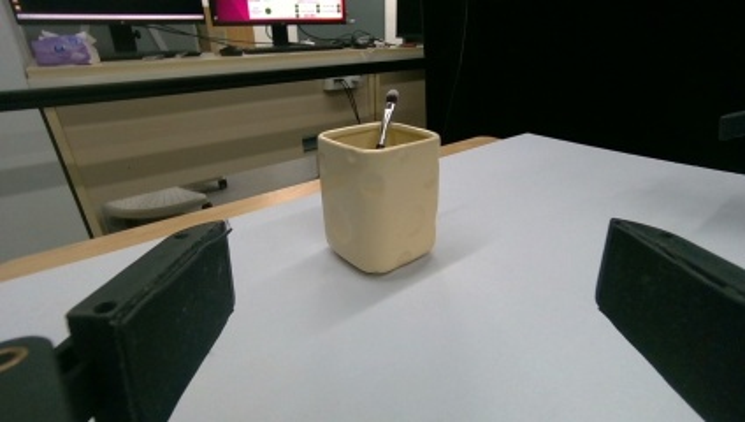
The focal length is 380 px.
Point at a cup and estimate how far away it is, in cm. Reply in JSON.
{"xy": [378, 181], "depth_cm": 27.7}
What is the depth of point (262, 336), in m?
0.26
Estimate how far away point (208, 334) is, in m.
0.08
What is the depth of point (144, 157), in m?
1.30
